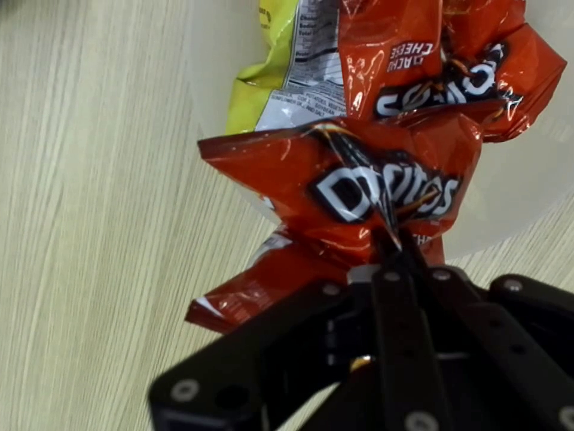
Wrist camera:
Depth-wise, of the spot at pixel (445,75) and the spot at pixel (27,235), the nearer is the spot at pixel (445,75).
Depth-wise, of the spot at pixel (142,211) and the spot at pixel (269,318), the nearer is the spot at pixel (269,318).
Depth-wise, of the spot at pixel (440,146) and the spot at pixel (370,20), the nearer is the spot at pixel (440,146).
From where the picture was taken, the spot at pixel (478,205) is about 0.30 meters away.
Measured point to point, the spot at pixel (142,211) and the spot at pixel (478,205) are 0.25 meters apart.
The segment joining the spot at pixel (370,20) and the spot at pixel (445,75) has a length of 0.04 meters.
